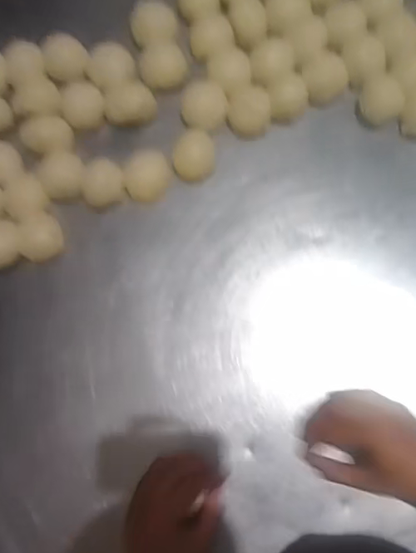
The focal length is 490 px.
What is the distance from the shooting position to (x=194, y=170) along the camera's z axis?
52.7cm

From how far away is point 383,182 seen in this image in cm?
51.2

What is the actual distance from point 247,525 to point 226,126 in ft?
1.323

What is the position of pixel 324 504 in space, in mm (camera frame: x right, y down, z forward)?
(113, 222, 445)

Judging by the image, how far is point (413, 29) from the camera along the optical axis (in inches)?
20.67

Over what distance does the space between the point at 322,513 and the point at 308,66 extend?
451 mm

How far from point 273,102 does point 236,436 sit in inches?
13.28

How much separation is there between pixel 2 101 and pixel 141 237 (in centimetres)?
20.6

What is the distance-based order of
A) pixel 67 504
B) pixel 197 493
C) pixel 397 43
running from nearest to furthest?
pixel 197 493 < pixel 67 504 < pixel 397 43

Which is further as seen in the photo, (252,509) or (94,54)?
(94,54)

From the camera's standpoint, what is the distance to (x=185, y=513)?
1.391 ft

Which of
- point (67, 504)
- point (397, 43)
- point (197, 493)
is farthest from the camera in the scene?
point (397, 43)

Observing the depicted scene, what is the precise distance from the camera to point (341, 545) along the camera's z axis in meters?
0.491

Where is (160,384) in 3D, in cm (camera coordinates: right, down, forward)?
(-4.7, 11.1, 48.7)

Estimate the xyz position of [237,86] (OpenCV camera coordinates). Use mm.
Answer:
(32, -192, 534)

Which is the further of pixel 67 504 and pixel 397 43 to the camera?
pixel 397 43

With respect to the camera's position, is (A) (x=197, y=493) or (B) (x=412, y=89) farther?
(B) (x=412, y=89)

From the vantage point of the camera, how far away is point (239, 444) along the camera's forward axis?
18.29 inches

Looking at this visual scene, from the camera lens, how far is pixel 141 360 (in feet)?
1.625

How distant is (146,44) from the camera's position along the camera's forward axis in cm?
54.6

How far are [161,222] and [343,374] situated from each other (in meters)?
0.245

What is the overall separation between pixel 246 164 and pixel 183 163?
6.5 cm

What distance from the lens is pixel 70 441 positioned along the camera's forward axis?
19.24 inches
